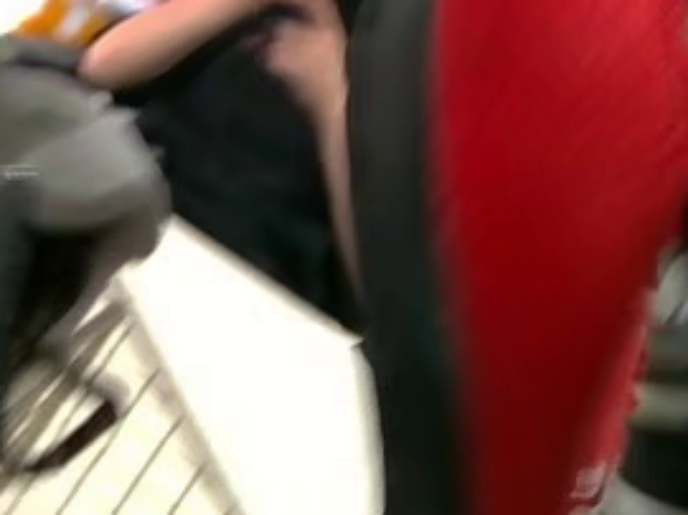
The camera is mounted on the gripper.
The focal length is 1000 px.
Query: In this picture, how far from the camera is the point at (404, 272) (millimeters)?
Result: 95 mm
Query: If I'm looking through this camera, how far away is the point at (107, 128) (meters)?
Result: 0.216 m
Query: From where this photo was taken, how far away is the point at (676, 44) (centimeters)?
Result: 10.0 cm
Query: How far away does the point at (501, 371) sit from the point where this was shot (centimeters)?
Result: 9.5 cm
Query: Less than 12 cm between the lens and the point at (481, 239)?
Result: yep
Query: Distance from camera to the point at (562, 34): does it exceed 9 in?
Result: nope
